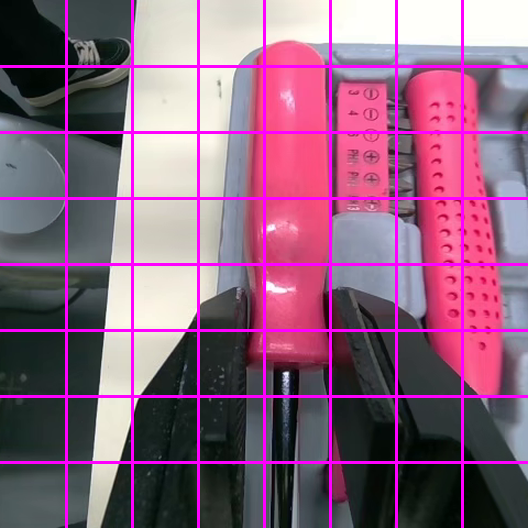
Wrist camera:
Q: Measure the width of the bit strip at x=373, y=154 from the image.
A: 1.6 centimeters.
